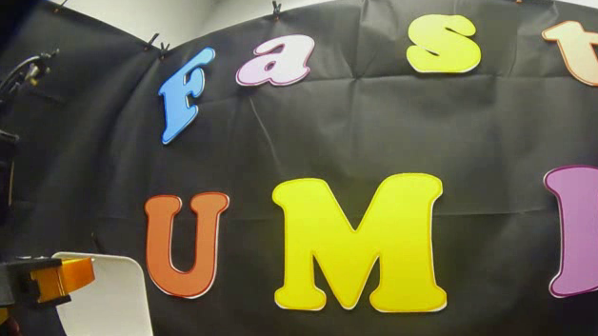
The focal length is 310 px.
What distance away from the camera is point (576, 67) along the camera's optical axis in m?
0.507

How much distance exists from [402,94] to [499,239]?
0.427m

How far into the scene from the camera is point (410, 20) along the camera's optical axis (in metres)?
0.769

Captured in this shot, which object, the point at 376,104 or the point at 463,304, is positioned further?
the point at 376,104

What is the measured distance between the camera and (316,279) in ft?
1.898

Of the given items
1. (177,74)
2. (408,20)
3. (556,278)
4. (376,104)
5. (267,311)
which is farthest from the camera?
(177,74)

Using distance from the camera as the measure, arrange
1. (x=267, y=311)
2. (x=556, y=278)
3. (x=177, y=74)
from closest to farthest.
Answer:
(x=556, y=278) → (x=267, y=311) → (x=177, y=74)

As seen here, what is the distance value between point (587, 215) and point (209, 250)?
2.776ft

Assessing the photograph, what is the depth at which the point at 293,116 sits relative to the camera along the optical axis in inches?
29.05

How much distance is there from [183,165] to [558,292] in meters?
0.985

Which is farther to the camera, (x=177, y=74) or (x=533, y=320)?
(x=177, y=74)

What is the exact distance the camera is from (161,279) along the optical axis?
2.491 ft

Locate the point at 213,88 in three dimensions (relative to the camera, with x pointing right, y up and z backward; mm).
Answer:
(-289, 286, -925)

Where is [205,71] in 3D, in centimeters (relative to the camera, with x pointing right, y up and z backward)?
(-35.5, 38.1, -99.1)

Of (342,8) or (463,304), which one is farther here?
(342,8)

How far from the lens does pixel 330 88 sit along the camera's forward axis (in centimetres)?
74.2

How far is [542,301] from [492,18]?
889mm

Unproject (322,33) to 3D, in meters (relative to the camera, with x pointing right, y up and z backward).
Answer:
(0.031, 0.461, -0.850)

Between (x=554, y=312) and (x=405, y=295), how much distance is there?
308 mm

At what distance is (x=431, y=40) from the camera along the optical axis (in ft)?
2.356

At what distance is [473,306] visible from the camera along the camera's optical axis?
42.9cm

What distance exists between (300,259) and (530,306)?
0.477 meters

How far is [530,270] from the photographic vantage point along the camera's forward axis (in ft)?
1.313
